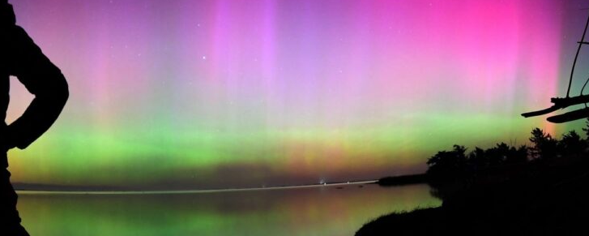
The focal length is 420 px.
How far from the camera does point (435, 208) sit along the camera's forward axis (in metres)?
32.4

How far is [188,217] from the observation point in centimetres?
7067

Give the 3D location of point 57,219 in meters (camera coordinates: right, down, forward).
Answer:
(-38.34, 16.32, 65.78)

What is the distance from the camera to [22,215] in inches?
2756

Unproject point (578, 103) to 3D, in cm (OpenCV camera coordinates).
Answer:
(150, -8, 237)

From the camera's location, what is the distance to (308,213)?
235 ft

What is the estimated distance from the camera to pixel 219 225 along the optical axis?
5685 cm

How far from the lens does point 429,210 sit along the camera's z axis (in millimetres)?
32654

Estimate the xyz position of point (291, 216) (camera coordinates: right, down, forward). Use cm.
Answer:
(-75, 1567, 6804)

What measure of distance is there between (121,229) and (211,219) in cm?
1775

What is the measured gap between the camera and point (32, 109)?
3.70 meters

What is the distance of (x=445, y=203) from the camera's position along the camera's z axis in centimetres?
3305

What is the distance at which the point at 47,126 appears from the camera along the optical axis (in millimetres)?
3738
